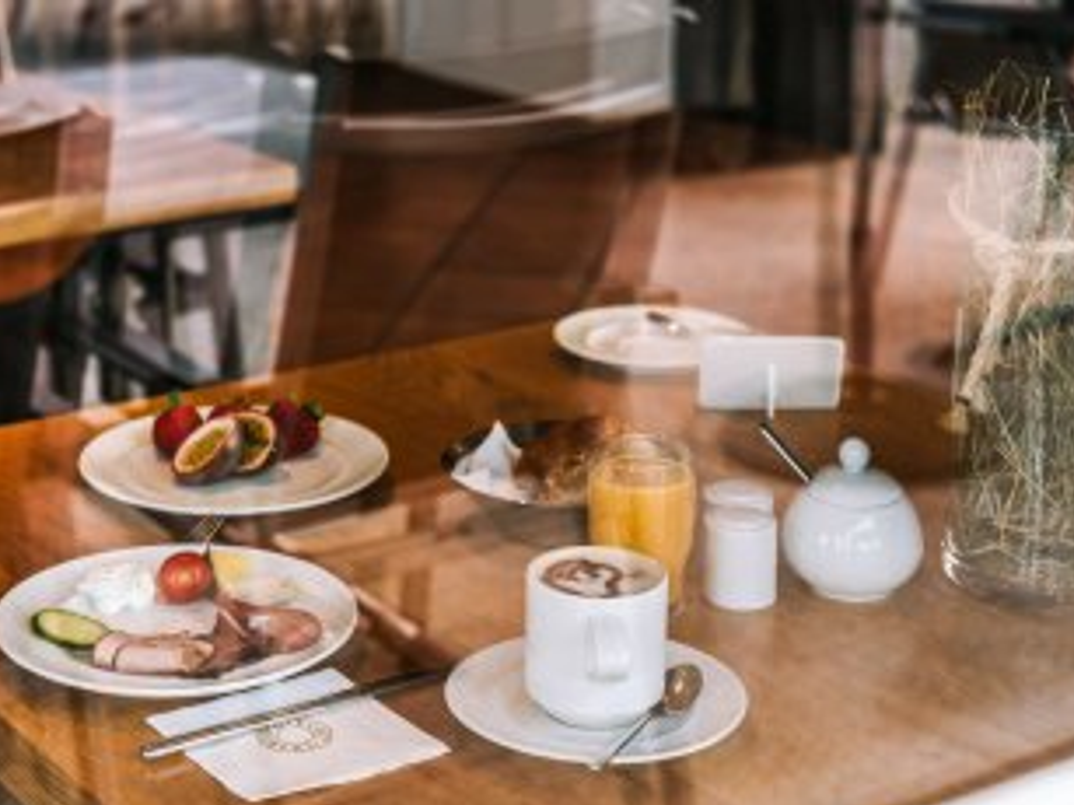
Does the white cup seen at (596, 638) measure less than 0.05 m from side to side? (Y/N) N
